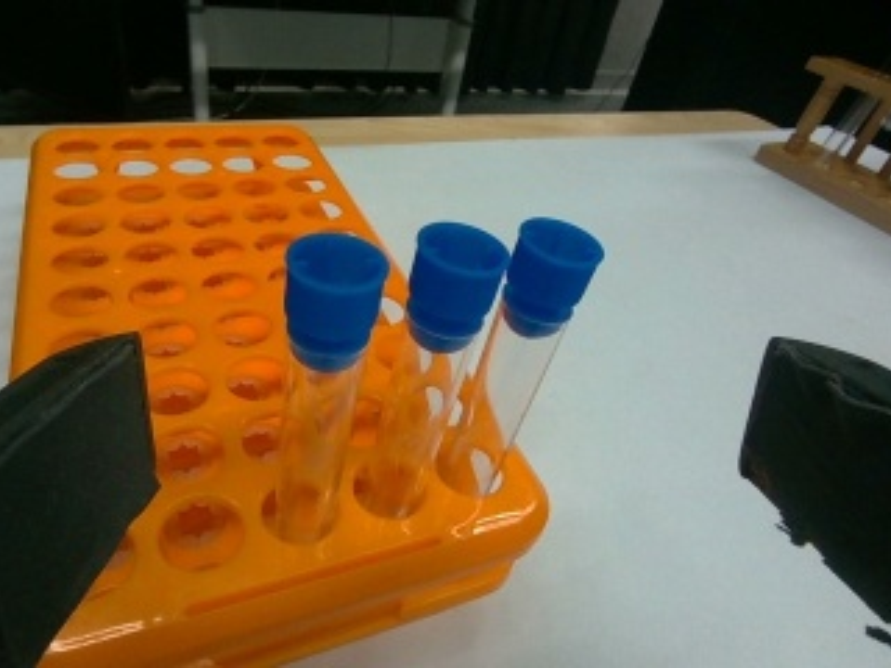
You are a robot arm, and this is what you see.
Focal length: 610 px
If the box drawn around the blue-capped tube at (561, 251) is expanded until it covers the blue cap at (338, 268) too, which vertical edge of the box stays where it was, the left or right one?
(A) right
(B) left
A
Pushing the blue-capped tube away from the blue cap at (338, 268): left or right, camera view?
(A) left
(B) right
B
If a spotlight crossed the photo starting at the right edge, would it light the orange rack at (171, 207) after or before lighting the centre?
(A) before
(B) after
B
